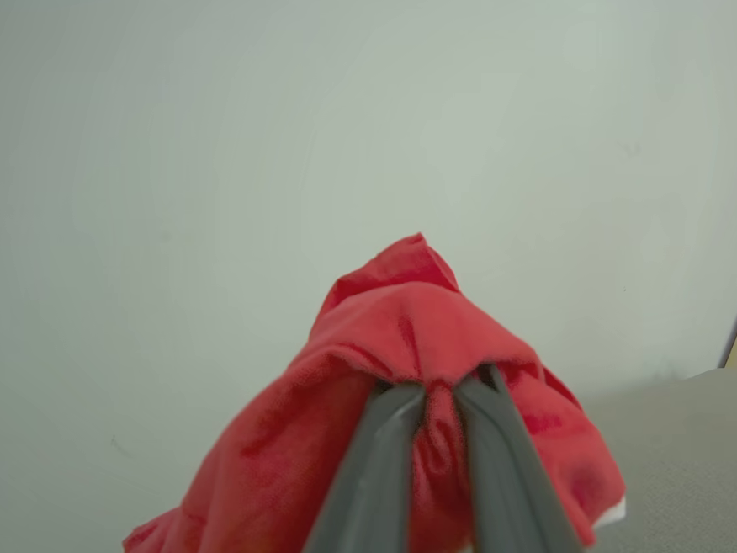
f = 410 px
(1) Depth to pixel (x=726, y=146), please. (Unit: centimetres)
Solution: About 77.5 centimetres.
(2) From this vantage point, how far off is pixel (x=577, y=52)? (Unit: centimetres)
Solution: Estimated at 62.1 centimetres.
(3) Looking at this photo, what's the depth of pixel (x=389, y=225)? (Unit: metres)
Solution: Approximately 0.566 metres.
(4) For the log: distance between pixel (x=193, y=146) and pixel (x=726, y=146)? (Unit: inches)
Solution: 39.6 inches or so.
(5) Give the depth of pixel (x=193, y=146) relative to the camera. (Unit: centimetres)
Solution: I'd say 44.7 centimetres.
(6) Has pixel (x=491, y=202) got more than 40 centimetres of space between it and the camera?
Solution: Yes
